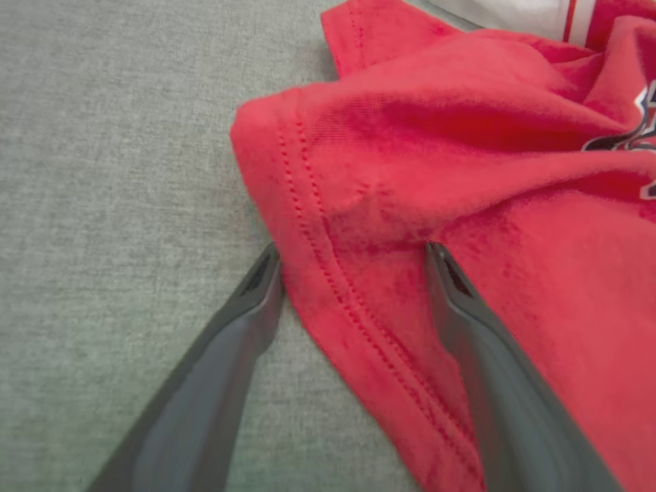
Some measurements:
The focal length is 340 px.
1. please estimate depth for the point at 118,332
85 millimeters
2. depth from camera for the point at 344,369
92 millimeters
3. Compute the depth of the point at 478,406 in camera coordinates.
68 millimeters
